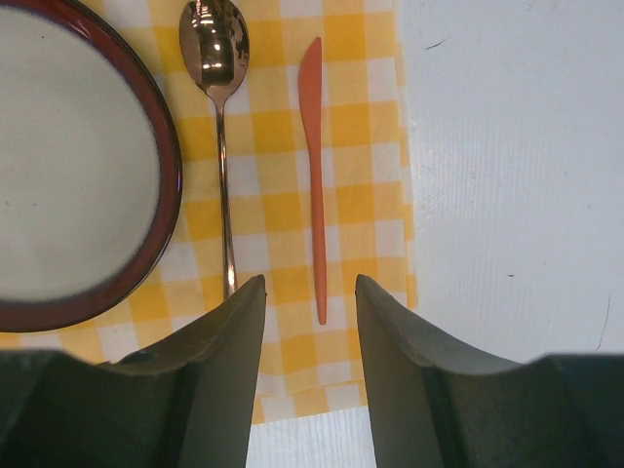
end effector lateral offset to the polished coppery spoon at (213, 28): Left 52mm
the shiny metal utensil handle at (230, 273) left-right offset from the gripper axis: Left 54mm
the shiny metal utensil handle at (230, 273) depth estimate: 257mm
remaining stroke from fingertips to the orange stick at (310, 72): 144mm
